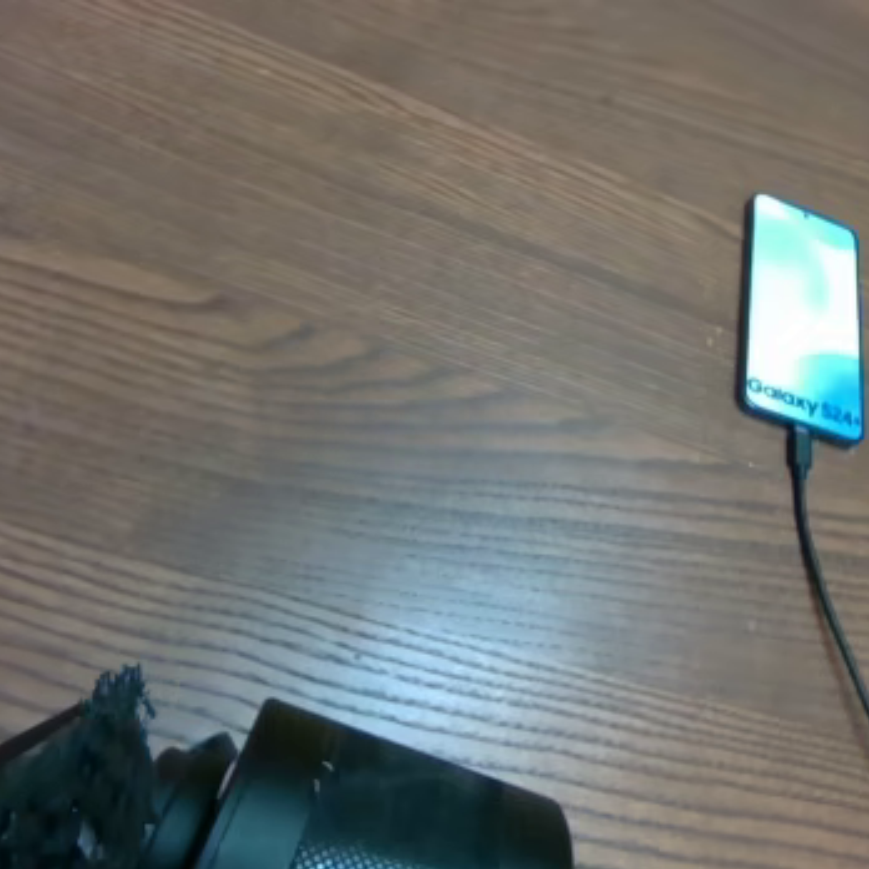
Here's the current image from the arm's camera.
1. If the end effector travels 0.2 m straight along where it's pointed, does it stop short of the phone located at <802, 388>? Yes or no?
Yes.
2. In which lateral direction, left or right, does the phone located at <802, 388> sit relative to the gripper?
right
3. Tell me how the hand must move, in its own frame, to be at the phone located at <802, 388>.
Right by 0.140 m / down by 0.090 m / forward by 0.336 m.
